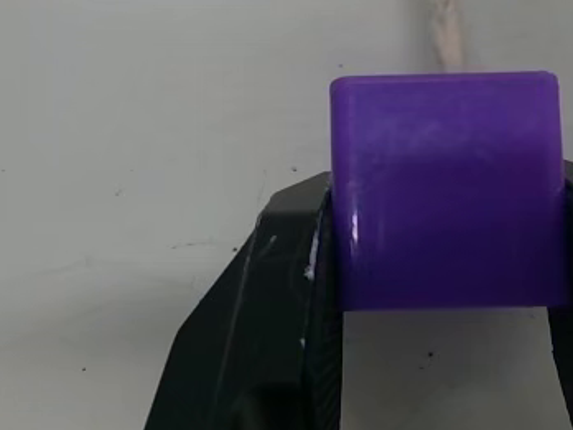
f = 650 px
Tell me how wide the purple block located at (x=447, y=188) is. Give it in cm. 2.9
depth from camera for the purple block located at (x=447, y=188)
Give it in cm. 8.0
